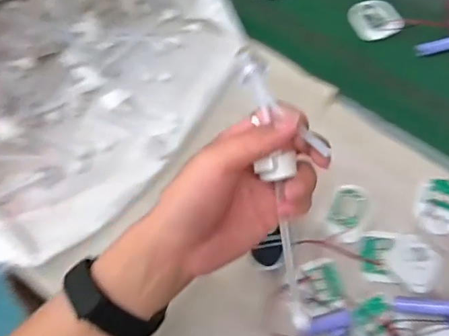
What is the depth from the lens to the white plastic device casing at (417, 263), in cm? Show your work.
Opposite edges: (413, 234), (413, 292)
Actual span parallel to the image plane ≈ 5.6 cm
Apparent span = 292 − 234 = 58 px
Focal length ≈ 460 px
Depth = focal length × actual span ÷ apparent span = 460 × 5.6 ÷ 58 = 44.4 cm
